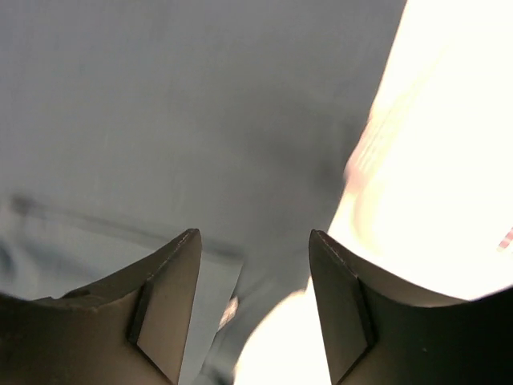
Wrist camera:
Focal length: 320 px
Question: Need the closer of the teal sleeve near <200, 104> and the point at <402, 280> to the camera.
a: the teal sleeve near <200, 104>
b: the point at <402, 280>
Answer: b

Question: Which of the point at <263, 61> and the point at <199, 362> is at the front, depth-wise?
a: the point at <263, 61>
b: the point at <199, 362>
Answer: a

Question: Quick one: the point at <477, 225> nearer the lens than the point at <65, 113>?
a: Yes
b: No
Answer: b

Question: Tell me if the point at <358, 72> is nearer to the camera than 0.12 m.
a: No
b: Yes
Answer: a

